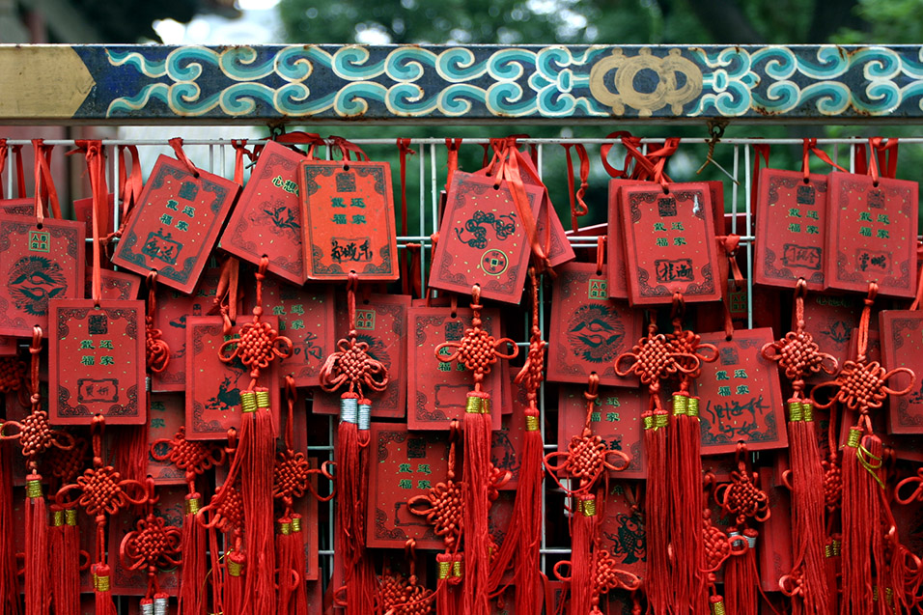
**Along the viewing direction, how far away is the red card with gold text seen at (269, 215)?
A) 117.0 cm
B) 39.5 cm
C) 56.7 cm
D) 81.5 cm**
A

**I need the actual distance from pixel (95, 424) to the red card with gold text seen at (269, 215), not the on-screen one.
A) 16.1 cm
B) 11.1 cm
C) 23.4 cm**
C

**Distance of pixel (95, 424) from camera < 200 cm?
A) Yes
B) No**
A

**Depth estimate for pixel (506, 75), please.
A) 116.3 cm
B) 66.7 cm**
A

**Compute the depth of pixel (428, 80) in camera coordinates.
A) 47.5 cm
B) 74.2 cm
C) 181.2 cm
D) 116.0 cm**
D

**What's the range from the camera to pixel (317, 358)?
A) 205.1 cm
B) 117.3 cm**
B

